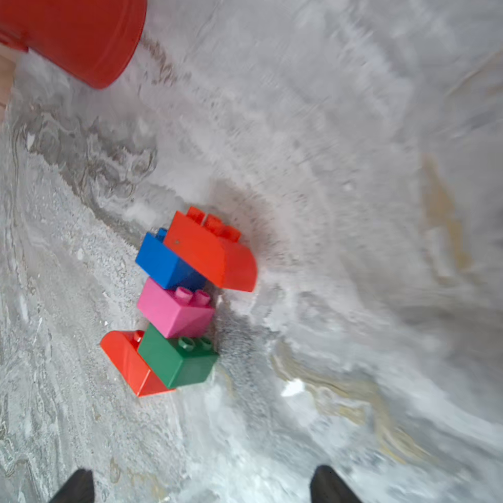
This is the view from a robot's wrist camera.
(1) which way from the jaws is the dark green brick at column 182, row 359 in the image, right or left?
Solution: left
(2) i want the dark green brick at column 182, row 359 where the pink brick at column 179, row 310 is. how far left/right, up/down and forward/back in camera terms? Use inches. Roughly is fine.
Solution: left 0, then up 1, then forward 0
